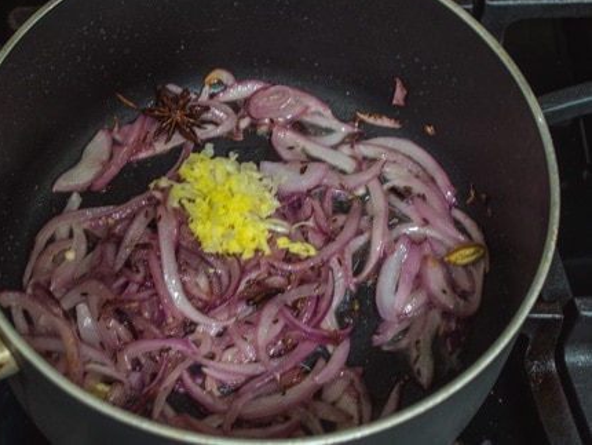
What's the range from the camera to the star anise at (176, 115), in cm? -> 60.3cm
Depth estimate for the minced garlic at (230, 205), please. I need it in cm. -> 55.3cm
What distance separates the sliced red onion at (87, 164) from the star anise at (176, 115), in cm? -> 4.4cm
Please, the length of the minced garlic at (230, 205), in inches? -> 2.5in
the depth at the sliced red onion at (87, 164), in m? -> 0.595m
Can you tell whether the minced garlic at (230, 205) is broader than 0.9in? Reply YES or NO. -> YES
